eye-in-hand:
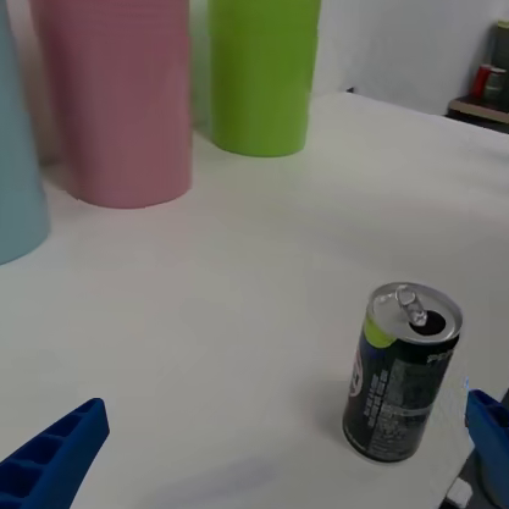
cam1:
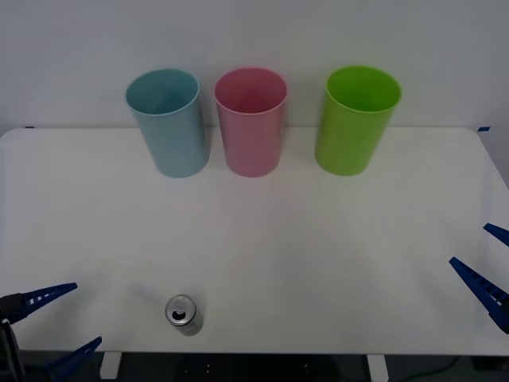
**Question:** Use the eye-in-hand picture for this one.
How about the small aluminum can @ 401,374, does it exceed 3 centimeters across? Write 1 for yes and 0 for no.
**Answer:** 1

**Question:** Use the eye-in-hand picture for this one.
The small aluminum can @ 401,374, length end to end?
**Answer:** 11.2 centimeters

